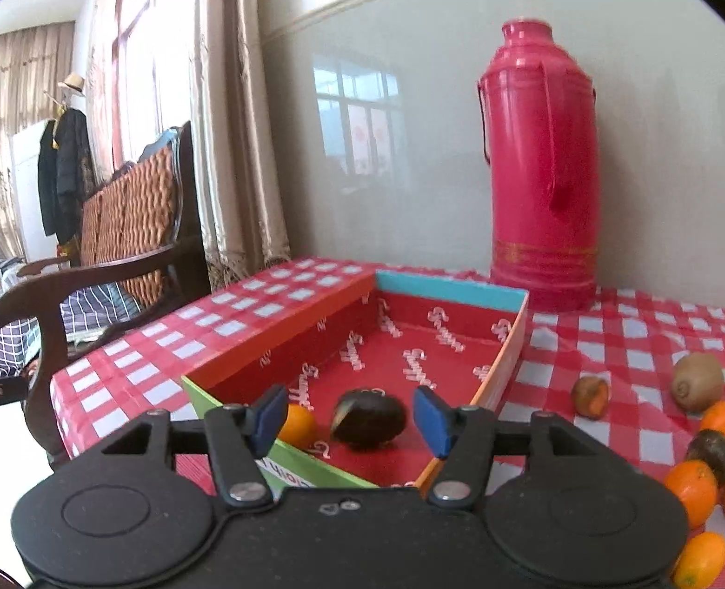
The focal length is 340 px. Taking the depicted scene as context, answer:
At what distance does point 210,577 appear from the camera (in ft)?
0.106

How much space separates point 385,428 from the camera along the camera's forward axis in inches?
7.50

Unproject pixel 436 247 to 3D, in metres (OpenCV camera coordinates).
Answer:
(0.129, -0.083, 0.591)

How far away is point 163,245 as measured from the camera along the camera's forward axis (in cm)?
79.0

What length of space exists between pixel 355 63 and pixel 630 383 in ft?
2.162

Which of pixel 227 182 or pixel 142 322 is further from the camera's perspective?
pixel 142 322

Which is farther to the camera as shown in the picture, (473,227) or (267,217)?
(267,217)

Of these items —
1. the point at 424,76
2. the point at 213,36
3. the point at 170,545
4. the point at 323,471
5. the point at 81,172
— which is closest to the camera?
the point at 170,545

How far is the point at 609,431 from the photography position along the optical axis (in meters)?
0.184

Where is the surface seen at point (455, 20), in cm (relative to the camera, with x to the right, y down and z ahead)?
(15.8, -45.7, 42.6)

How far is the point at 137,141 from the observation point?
4.479 feet

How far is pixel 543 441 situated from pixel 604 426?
18.5 centimetres

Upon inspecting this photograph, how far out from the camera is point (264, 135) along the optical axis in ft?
2.141

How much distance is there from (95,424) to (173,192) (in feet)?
2.349

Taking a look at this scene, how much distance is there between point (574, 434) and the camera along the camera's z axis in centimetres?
7.2

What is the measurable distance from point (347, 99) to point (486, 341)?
0.526 meters

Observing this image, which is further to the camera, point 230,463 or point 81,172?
point 81,172

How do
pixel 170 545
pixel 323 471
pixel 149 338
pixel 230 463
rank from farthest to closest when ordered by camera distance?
pixel 149 338 > pixel 323 471 > pixel 230 463 > pixel 170 545

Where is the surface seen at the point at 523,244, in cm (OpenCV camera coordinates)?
(18.5, -5.8, 36.4)

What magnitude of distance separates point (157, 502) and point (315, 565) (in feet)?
0.099

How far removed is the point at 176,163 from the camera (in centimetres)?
75.3

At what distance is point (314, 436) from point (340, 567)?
7.14 inches

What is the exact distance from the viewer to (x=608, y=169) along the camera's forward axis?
38.5 centimetres
